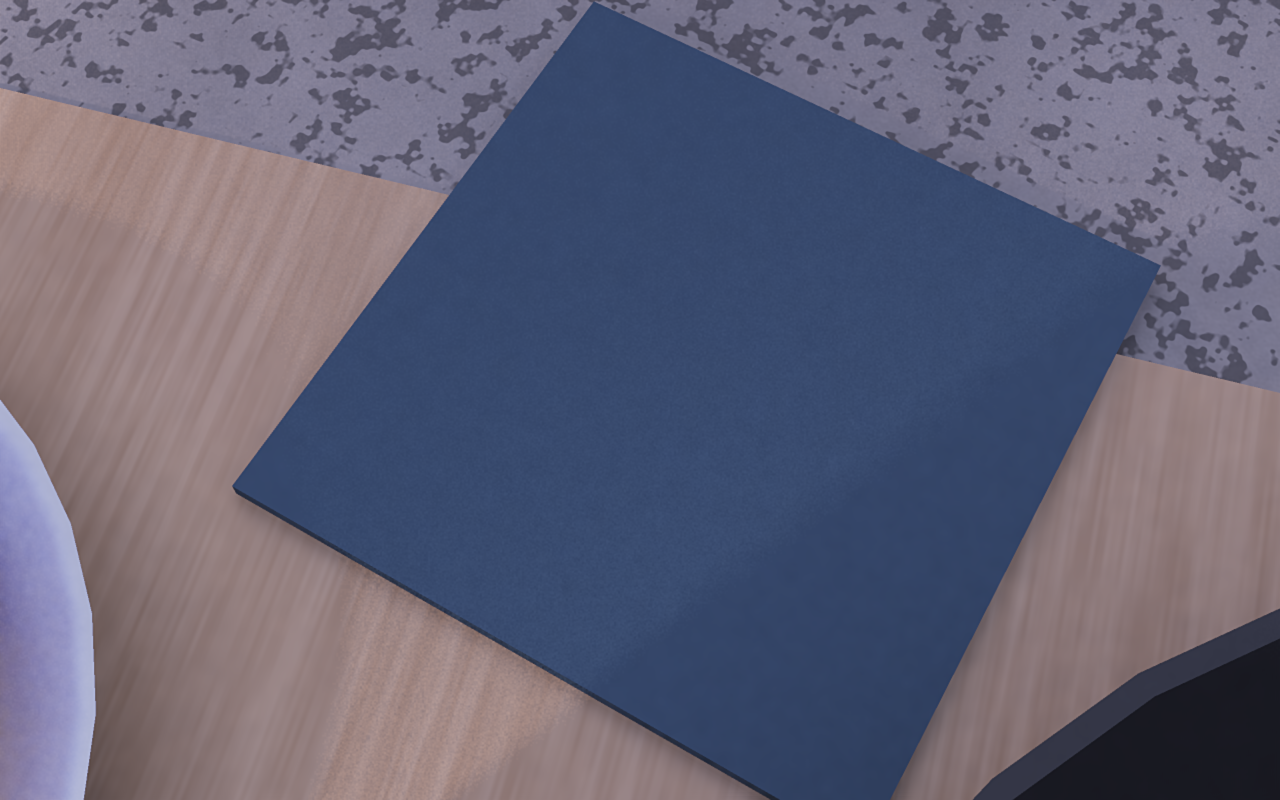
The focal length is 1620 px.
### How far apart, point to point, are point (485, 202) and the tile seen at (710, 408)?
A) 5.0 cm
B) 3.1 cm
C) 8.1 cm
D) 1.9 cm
A)

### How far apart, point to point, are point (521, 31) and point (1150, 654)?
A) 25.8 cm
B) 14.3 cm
B)

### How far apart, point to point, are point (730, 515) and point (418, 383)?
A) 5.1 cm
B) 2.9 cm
A)

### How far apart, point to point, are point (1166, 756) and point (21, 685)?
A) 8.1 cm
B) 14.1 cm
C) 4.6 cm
B)

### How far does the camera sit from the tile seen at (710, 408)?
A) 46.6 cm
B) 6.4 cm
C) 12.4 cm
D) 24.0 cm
D)

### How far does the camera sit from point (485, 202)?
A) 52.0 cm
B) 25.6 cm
B)

